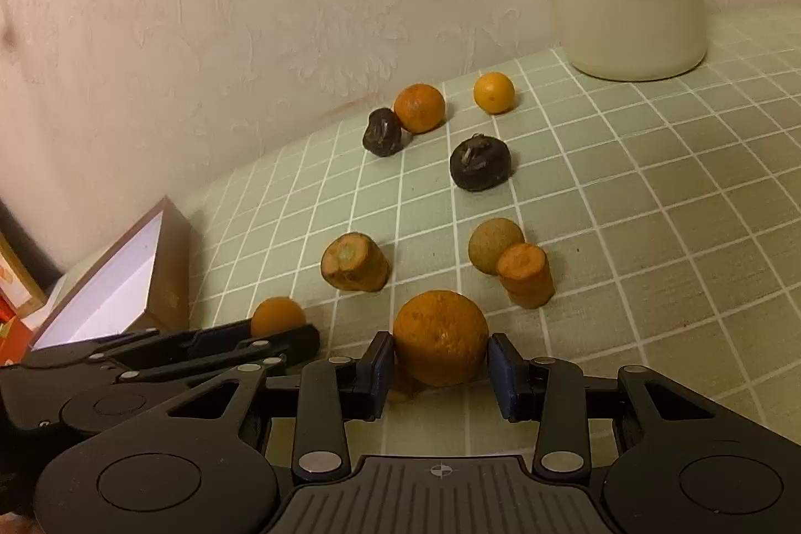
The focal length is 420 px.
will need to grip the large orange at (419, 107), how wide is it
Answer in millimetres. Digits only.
40
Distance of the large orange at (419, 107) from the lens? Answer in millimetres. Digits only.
320
